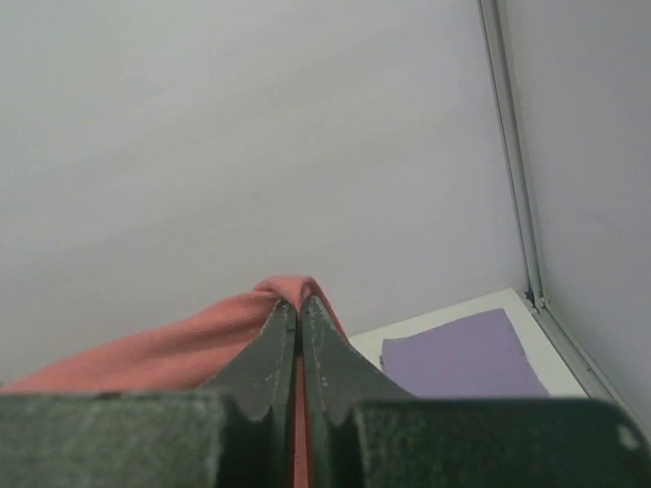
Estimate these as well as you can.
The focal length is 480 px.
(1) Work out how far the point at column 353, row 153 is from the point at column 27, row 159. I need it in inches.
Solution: roughly 21.7 in
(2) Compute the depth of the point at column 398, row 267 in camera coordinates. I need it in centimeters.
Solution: roughly 96.2 cm
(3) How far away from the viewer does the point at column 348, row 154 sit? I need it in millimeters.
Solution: roughly 822 mm
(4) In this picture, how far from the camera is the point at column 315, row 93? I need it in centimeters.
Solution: roughly 76.3 cm
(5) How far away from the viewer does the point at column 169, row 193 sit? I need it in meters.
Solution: roughly 0.825 m
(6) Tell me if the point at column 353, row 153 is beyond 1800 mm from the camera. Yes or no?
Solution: no
